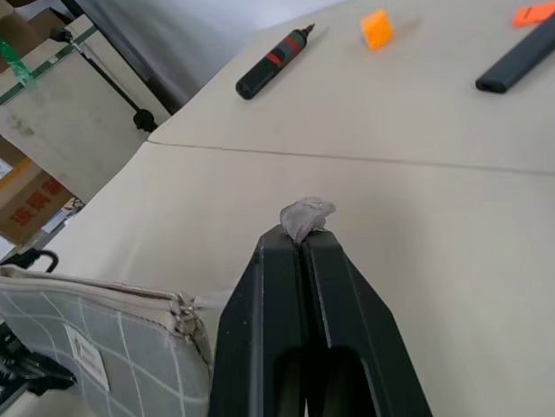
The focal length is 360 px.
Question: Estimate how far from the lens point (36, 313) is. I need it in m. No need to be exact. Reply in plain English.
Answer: 0.21 m, roughly.

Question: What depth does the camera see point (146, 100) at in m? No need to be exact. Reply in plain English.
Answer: The depth is 1.06 m.

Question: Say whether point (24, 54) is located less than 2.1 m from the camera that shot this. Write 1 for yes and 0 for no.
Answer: 1

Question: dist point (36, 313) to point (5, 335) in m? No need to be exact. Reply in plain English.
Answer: It comes to 0.08 m.

